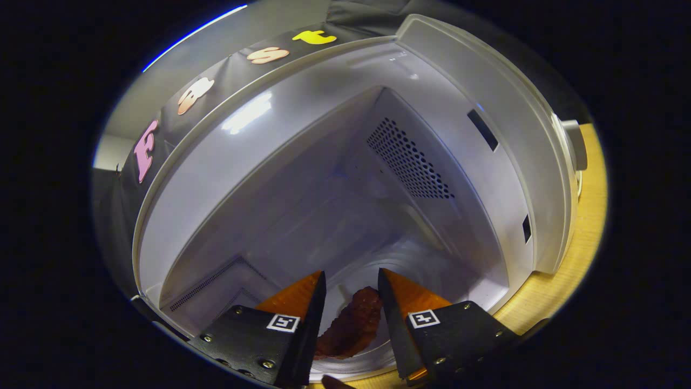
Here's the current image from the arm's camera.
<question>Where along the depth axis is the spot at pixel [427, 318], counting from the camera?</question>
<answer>The spot at pixel [427, 318] sits about 5.7cm away.</answer>
